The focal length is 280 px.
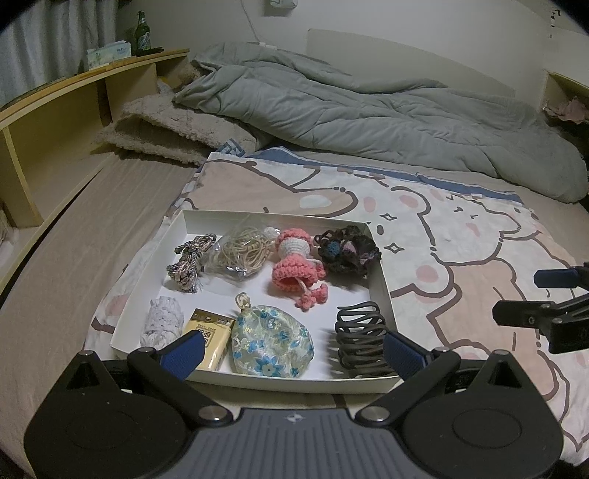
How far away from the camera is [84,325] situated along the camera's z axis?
0.310 m

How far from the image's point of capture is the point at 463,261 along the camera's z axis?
449mm

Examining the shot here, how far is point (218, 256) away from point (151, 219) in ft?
0.761

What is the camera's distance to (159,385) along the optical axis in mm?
69

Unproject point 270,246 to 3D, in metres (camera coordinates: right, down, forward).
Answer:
(-0.035, -0.034, 0.397)

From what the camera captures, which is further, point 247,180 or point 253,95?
point 253,95

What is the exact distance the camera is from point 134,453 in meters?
0.041

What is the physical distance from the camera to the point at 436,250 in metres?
0.465

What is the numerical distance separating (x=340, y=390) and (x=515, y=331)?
0.325m

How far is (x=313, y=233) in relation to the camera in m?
0.446

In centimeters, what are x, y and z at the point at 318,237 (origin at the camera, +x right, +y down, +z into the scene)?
(3.7, -4.9, 41.5)

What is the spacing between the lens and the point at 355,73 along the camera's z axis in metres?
0.986

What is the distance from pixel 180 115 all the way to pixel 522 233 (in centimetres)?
94.4

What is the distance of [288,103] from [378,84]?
498 mm

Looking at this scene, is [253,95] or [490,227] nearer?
[490,227]

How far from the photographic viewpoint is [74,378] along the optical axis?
0.066m

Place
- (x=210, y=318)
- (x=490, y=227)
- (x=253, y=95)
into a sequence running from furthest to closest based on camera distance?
(x=253, y=95)
(x=490, y=227)
(x=210, y=318)

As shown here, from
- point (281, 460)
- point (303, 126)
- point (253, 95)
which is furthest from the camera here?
point (303, 126)

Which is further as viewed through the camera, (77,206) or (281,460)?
(77,206)

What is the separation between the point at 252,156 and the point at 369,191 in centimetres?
28.8

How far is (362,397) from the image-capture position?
0.905 ft

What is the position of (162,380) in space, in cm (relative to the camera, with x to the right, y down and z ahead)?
(-4.0, 3.3, 7.2)

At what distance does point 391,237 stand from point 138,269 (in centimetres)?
43.2
